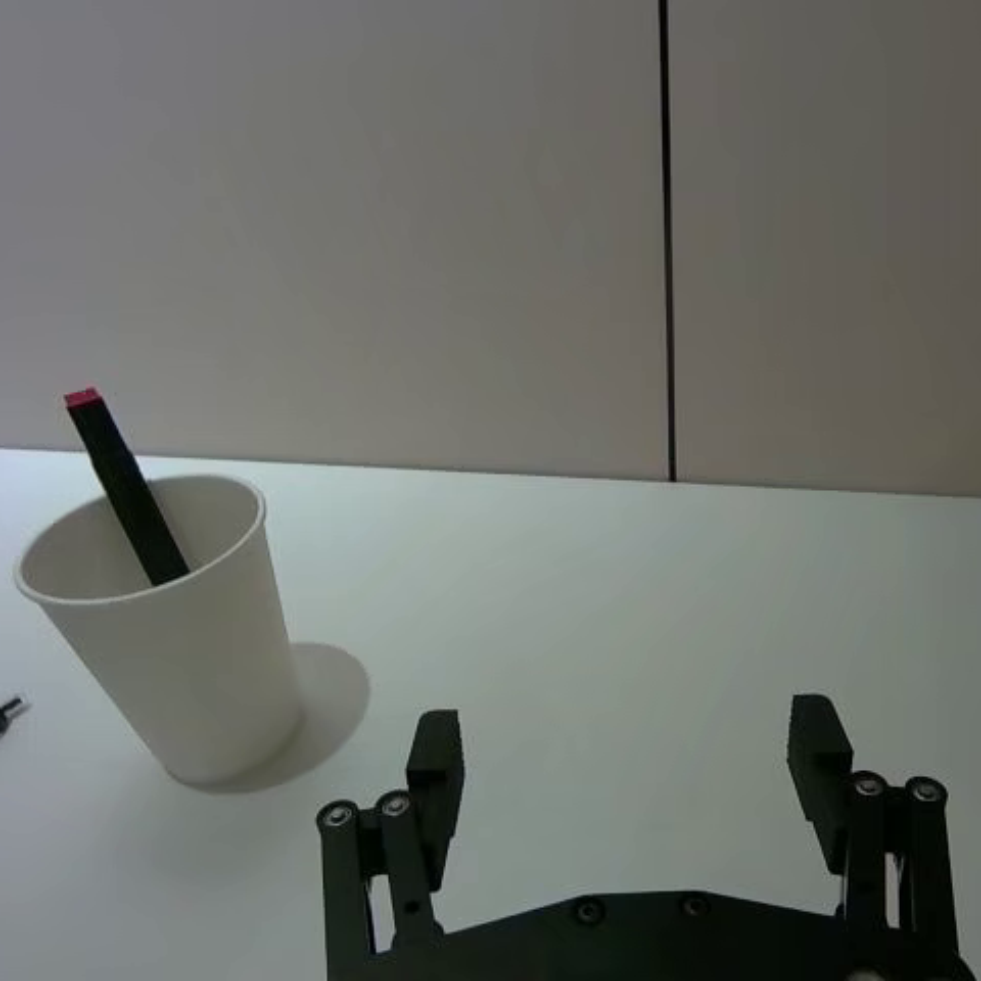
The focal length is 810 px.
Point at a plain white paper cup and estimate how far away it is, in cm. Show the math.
Pixel: (189, 652)
Endpoints: (102, 687), (269, 552)
Size in pixels = √((269 - 102)² + (687 - 552)²) = 215 px
Real size ≈ 7.9 cm
Depth = focal length · real size / size in pixels = 810 · 7.9 / 215 = 29.8 cm
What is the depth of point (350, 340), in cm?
52.6
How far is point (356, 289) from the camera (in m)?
0.505
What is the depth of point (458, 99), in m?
0.429
